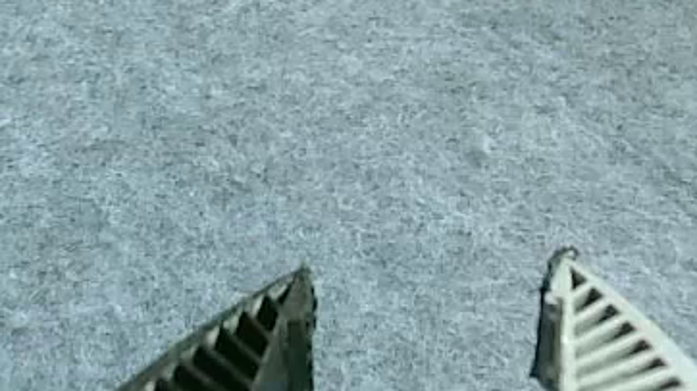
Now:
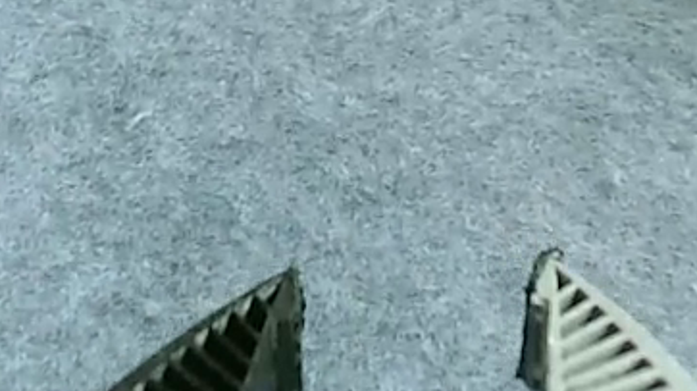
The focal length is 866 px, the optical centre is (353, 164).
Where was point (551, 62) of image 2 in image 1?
[417, 36]
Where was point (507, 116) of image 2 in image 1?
[375, 94]
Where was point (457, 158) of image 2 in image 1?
[327, 140]
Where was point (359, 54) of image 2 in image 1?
[222, 44]
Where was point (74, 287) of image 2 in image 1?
out of view
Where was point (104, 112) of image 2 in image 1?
out of view
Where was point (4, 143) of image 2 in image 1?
out of view
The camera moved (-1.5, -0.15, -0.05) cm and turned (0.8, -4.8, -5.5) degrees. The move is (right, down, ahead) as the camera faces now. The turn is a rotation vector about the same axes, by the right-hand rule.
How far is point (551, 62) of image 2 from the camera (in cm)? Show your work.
In image 1: (417, 36)
Lens distortion: small
With the camera's turn undone = (417, 36) rotated by (-0.8, 4.8, 5.5) degrees = (502, 57)
Parallax in x = 502 − 551 = -49 px
Pixels from centre = 502 − 353 = 149 px
Depth = (focal length × move right − pixels from centre × move ahead) ÷ parallax = (866 × (-1.5) − 149 × (-0.05)) ÷ (-49) = (-1299 − (-7.45)) ÷ (-49) = -1291.55 ÷ (-49) = 26.4 cm
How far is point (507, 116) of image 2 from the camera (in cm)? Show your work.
In image 1: (375, 94)
Lens distortion: small
With the camera's turn undone = (375, 94) rotated by (-0.8, 4.8, 5.5) degrees = (454, 112)
Parallax in x = 454 − 507 = -53 px
Pixels from centre = 454 − 353 = 101 px
Depth = (focal length × move right − pixels from centre × move ahead) ÷ parallax = (866 × (-1.5) − 101 × (-0.05)) ÷ (-53) = (-1299 − (-5.05)) ÷ (-53) = -1293.95 ÷ (-53) = 24.4 cm
